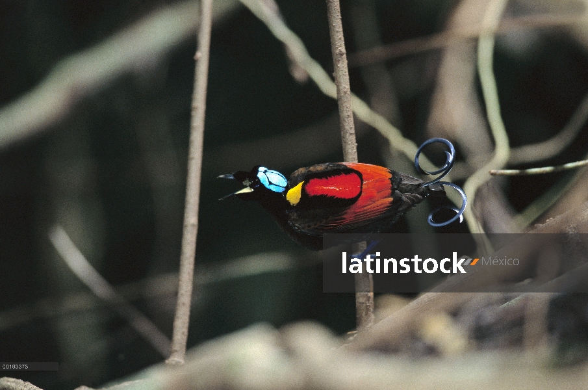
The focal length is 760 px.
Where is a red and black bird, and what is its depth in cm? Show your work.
Position in the image: (334, 198)
Edges: (223, 198), (443, 194)
Size in the image = sqrt((443 - 223)^2 + (198 - 194)^2) = 220 px
True size: about 16.0 cm
Distance from the camera = focal length * true size / size in the image = 760 * 16.0 / 220 = 55.3 cm
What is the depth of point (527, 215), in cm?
60.3
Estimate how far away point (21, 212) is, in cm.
68.8
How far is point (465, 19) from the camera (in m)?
0.638
